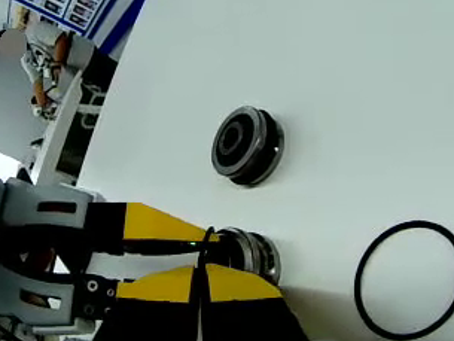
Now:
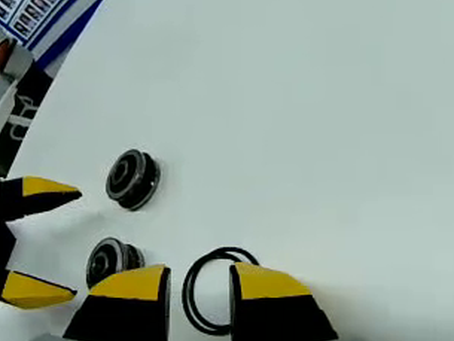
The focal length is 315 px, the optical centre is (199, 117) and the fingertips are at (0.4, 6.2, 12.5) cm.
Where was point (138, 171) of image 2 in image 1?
[258, 134]
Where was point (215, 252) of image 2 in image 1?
[390, 230]
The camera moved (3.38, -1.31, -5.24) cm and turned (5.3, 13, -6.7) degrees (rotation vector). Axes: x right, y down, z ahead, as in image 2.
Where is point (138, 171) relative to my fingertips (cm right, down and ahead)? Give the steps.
In image 1: (258, 134)
Lens distortion: small
Corrected for the turn = (258, 134) rotated by (-5.3, -13, 6.7) degrees = (182, 166)
Parallax in x = 182 - 138 = 44 px
Pixels from centre = 182 - 199 = -17 px
Depth = (focal length * move right - pixels from centre * move ahead) / parallax = (315 * 3.38 - (-17) * (-5.24)) / 44 = (1064.7 - 89.08) / 44 = 975.62 / 44 = 22.2 cm
Right of the camera = (x - centre x) * depth / focal length = (138 - 199) * 22.2 / 315 = -4.3 cm
Down from the camera = (y - centre y) * depth / focal length = (171 - 117) * 22.2 / 315 = 3.8 cm
Offset = (right, down, depth) - fingertips = (-4.3, 3.8, 22.2) - (0.4, 6.2, 12.5) = (-4.7, -2.4, 9.7) cm
If I closed now, would that point be between the fingertips? no
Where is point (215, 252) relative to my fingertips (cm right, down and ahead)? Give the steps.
In image 1: (390, 230)
Lens distortion: too large to triangulate
Depth ≈ 15.5 cm
Right of the camera ≈ 0.8 cm
Down from the camera ≈ 7.1 cm
Offset = (right, down, depth) - fingertips = (0.8, 7.1, 15.5) - (0.4, 6.2, 12.5) = (0.4, 0.9, 3.0) cm
If I closed now, would that point be between the fingertips? no
